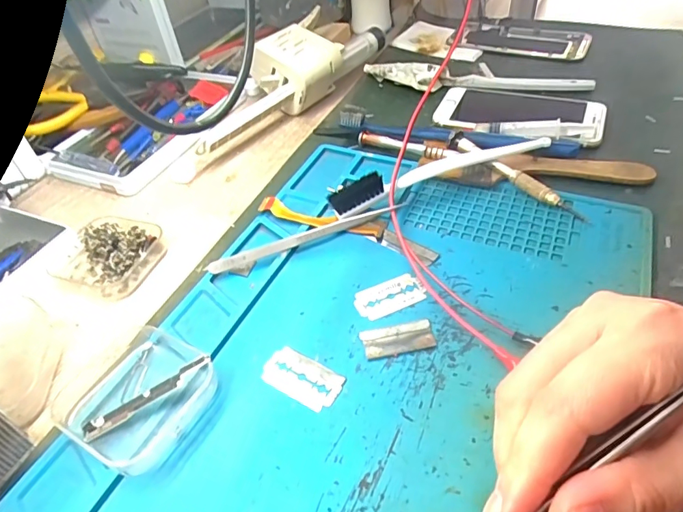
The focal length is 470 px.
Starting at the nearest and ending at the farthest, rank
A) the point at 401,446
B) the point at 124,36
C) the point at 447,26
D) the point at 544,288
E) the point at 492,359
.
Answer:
the point at 401,446 < the point at 492,359 < the point at 544,288 < the point at 124,36 < the point at 447,26

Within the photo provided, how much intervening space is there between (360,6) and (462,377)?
50.7 cm

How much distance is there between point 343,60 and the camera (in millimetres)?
448

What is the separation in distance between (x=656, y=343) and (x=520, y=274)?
131 millimetres

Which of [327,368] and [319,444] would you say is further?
[327,368]

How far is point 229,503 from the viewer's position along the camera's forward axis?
203mm

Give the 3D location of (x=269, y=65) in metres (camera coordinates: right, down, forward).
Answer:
(-0.066, -0.174, 0.429)

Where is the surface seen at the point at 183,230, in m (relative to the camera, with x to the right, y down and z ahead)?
(-0.115, -0.018, 0.341)

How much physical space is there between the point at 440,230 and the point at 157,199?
0.729ft

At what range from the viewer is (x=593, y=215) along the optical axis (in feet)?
1.019

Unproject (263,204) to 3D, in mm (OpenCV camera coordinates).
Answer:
(-55, -37, 333)

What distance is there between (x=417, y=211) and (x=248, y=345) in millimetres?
151

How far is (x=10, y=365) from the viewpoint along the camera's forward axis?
10.42 inches

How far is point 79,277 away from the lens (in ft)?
1.031

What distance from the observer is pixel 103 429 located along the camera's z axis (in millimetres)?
223

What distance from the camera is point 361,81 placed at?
48.4cm

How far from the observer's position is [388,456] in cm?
21.2

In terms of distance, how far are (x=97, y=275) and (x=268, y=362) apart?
14.6 cm

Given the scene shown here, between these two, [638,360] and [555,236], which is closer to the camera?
[638,360]

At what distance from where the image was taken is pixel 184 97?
476 millimetres

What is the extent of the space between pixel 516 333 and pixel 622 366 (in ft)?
0.310

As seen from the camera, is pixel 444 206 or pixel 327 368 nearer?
pixel 327 368

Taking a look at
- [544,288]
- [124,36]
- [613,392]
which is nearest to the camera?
[613,392]
